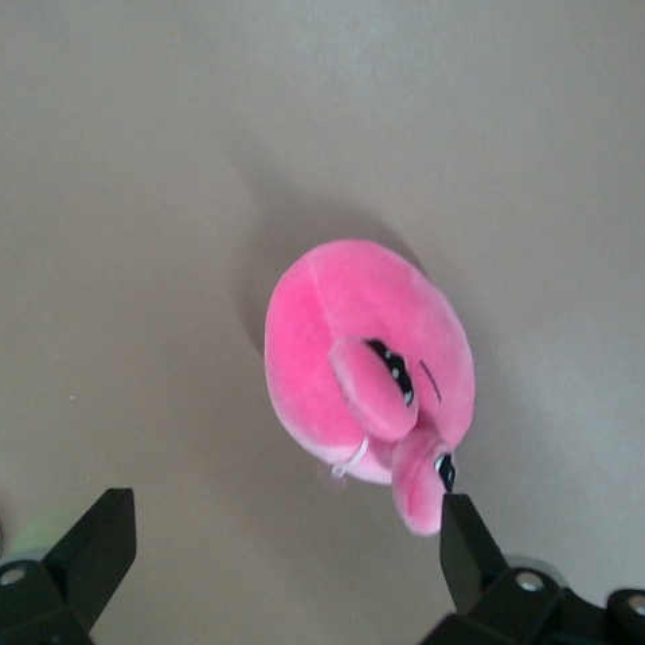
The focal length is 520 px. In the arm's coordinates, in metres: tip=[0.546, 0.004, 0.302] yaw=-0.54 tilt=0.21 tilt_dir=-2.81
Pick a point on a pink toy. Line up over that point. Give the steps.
Pink toy: pixel (368, 359)
Spot straight below the gripper: (331, 389)
Gap right in the picture ≈ 0.019 m
Gap up in the picture ≈ 0.016 m
Picture right, in the arm's axes = (cos(yaw), sin(yaw)) = (cos(-0.54), sin(-0.54)) = (0.858, -0.514)
Picture up, in the arm's axes = (-sin(yaw), cos(yaw)) = (0.514, 0.858)
Move = gap right * picture right + gap up * picture up = 0.019 * (0.858, -0.514) + 0.016 * (0.514, 0.858) = (0.025, 0.004) m
New position = tip + move = (0.546, 0.004) + (0.025, 0.004) = (0.571, 0.008) m
Length of the move = sqrt(0.025^2 + 0.004^2) = 0.025 m
Lined up before the move (within 0.02 m)? 0.025 >= 0.02, so no
